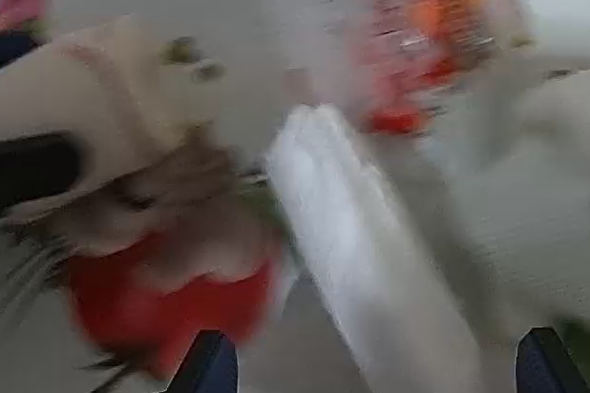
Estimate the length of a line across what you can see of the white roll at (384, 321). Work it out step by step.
Physical span ~ 2.5 cm
Edge pixels: (345, 343), (449, 286)
Span in pixels = sqrt((449 - 345)**2 + (343 - 286)**2) = 119 px
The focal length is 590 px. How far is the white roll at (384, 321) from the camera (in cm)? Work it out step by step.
Depth = focal length * physical span / span in pixels = 590 * 2.5 / 119 = 12.4 cm
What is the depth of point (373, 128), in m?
0.173
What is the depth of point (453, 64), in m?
0.159
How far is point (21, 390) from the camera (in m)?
0.145
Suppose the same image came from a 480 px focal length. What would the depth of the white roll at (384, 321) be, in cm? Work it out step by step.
Depth = focal length * physical span / span in pixels = 480 * 2.5 / 119 = 10.1 cm
